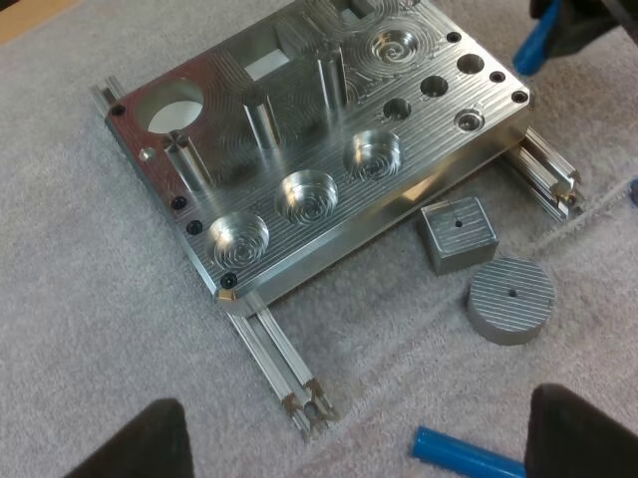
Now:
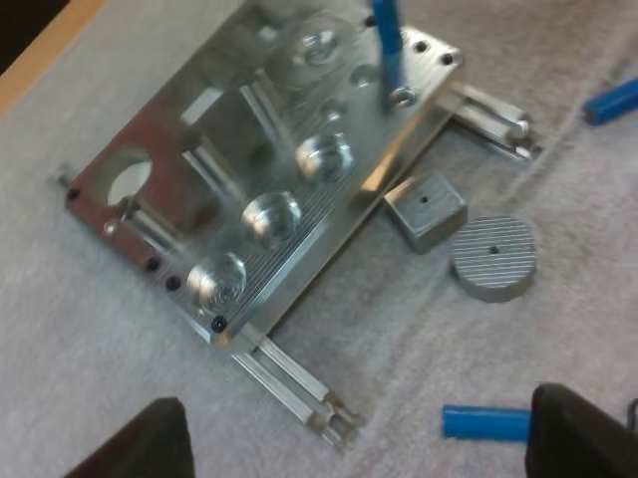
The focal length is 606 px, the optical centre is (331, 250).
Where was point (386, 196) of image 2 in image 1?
[422, 209]
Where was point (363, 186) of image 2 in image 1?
[405, 193]
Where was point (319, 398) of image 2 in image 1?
[302, 382]
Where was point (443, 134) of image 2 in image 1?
[490, 167]
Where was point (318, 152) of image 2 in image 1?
[370, 146]
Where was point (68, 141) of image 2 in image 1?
[121, 57]
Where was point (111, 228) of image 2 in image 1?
[146, 155]
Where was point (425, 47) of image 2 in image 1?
[501, 78]
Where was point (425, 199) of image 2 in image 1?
[459, 224]
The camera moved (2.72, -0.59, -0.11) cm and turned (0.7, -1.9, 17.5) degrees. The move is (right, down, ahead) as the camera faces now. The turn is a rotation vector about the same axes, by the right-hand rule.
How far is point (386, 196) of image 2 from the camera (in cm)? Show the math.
In image 1: (422, 209)
Lens distortion: small
With the camera's turn undone = (422, 209) rotated by (-0.7, 1.9, -17.5) degrees = (427, 188)
Shift in x = 427 − 386 = 41 px
Pixels from centre = 427 − 331 = 96 px
Depth = (focal length × move right − pixels from centre × move ahead) / shift = (606 × 2.72 − 96 × (-0.11)) / 41 = (1648.32 − (-10.56)) / 41 = 1658.88 / 41 = 40.5 cm
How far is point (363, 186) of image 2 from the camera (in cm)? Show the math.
In image 1: (405, 193)
Lens distortion: small
With the camera's turn undone = (405, 193) rotated by (-0.7, 1.9, -17.5) degrees = (406, 177)
Shift in x = 406 − 363 = 43 px
Pixels from centre = 406 − 331 = 75 px
Depth = (focal length × move right − pixels from centre × move ahead) / shift = (606 × 2.72 − 75 × (-0.11)) / 43 = (1648.32 − (-8.25)) / 43 = 1656.57 / 43 = 38.5 cm
